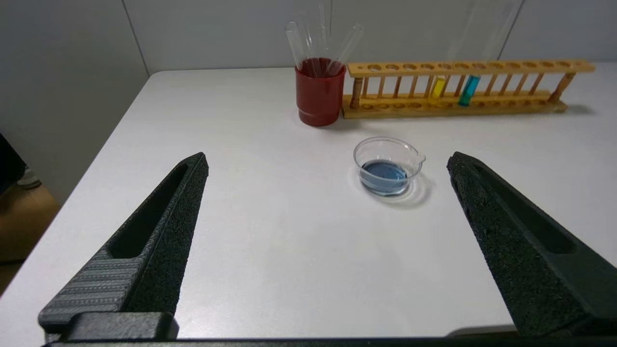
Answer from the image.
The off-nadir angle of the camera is 46 deg.
